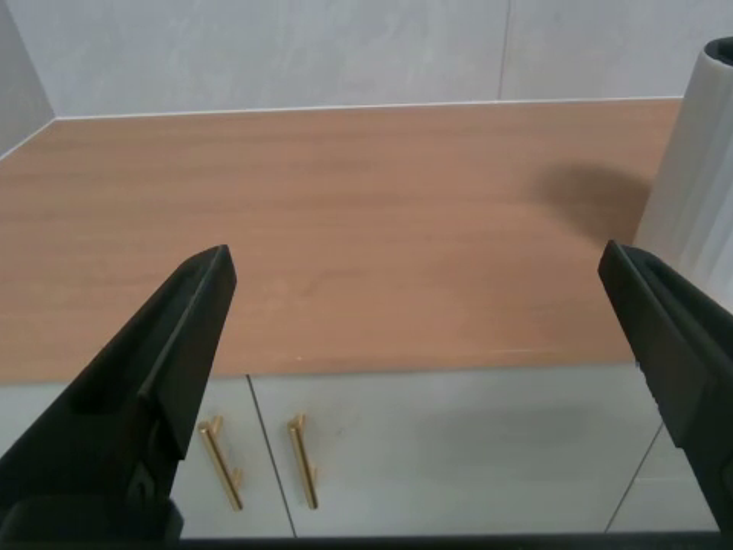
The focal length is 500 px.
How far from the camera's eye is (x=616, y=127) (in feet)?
2.519

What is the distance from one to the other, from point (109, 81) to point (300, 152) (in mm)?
393

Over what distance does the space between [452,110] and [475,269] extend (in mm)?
462

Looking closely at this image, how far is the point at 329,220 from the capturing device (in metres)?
0.562

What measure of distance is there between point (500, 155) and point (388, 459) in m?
0.438

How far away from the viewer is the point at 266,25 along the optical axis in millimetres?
792

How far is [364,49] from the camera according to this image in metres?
0.816

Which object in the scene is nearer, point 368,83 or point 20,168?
point 20,168

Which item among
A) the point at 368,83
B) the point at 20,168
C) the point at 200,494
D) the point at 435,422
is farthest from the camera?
the point at 368,83

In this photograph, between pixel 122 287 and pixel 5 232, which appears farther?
pixel 5 232

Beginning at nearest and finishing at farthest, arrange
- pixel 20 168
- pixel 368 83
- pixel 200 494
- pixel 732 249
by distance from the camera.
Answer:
pixel 732 249 → pixel 200 494 → pixel 20 168 → pixel 368 83

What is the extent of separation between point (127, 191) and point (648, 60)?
0.851 metres

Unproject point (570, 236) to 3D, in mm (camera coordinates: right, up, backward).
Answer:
(220, 42, -522)

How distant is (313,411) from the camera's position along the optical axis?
0.446 m

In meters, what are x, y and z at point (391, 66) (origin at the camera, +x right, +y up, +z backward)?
(0.043, 0.352, -0.831)

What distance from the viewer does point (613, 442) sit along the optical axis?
19.64 inches

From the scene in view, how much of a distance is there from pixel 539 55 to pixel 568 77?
0.067 meters

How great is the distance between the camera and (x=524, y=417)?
462 mm

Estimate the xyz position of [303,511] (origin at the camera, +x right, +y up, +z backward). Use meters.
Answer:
(-0.075, -0.283, -0.585)

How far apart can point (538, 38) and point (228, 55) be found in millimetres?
514

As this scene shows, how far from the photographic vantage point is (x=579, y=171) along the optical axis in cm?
64.5

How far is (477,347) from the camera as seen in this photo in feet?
1.306

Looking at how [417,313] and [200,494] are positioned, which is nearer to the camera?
[417,313]
